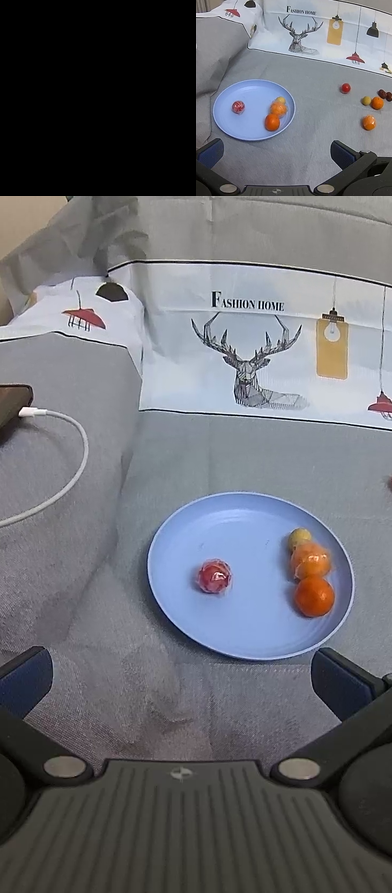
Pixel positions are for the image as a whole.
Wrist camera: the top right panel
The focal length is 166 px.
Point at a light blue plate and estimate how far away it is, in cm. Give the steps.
Location: (225, 117)
Edges: (212, 110), (295, 110)
Size in pixels = 295 - 212 = 83 px
Real size ≈ 19.9 cm
Distance = focal length · real size / size in pixels = 166 · 19.9 / 83 = 39.8 cm
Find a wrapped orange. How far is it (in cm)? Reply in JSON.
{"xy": [369, 122], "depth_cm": 36.2}
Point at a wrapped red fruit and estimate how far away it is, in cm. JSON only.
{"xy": [238, 107], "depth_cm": 38.7}
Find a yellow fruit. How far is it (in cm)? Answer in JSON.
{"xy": [366, 100], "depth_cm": 42.9}
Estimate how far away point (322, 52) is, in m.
0.634
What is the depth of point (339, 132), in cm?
37.0
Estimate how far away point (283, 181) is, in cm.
28.9
